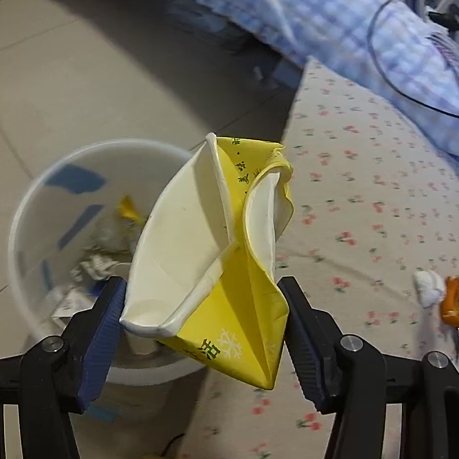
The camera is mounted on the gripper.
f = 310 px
Q1. Suppose the image were accidentally flipped horizontally. Would the crushed yellow paper cup located at column 214, row 257 then show up to the left or right of the white wad located at column 428, row 285?
A1. right

Q2. If you number the objects in this photo along a horizontal line so that the white wad located at column 428, row 285 gets a smaller number than the crushed yellow paper cup located at column 214, row 257, do you start counting from the right or left?
A2. right

Q3. Suppose both were swapped for identical balls at the same spots. Which ball would appear larger, the white wad located at column 428, row 285 or the crushed yellow paper cup located at column 214, row 257?
A3. the crushed yellow paper cup

